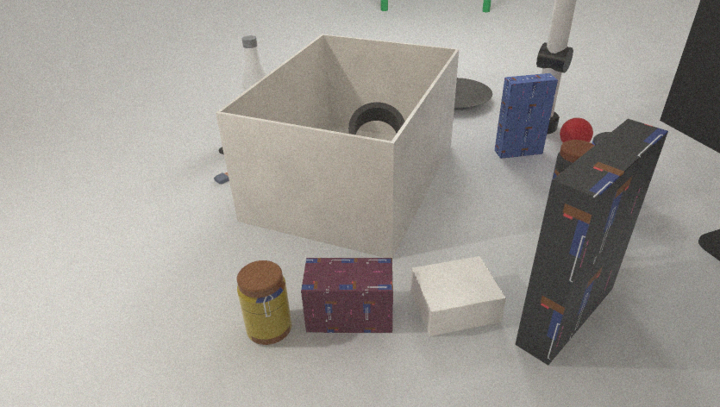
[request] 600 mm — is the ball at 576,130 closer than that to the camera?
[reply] no
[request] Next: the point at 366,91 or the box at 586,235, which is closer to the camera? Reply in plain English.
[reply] Weighing the point at 366,91 against the box at 586,235 for camera distance, the nearer is the box at 586,235.
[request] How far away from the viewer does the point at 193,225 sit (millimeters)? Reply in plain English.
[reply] The camera depth at the point at 193,225 is 969 mm.
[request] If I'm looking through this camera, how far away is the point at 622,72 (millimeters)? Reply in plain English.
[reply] Relative to the camera, the point at 622,72 sits at a depth of 1488 mm.
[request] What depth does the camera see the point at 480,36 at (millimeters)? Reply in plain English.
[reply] The camera depth at the point at 480,36 is 1755 mm.
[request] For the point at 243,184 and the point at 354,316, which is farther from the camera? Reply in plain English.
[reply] Measured from the camera, the farther of the point at 243,184 and the point at 354,316 is the point at 243,184.
